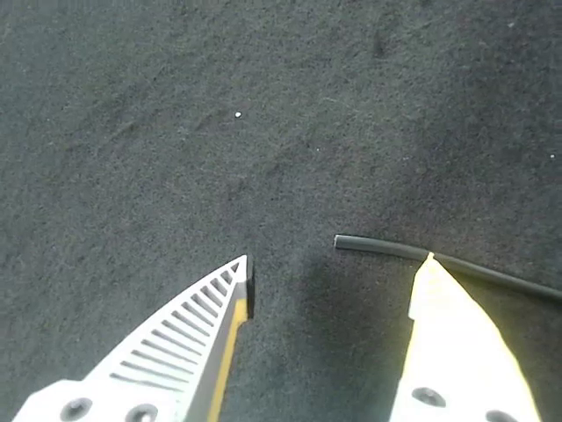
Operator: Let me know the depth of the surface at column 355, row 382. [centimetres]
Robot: approximately 16.6 centimetres
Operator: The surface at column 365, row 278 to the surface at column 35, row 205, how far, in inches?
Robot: approximately 8.0 inches
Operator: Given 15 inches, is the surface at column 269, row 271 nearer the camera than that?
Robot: yes
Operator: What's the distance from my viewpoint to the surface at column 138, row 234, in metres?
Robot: approximately 0.216 metres
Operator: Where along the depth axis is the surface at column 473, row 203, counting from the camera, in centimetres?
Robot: approximately 16.8 centimetres
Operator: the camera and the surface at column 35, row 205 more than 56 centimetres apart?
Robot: no
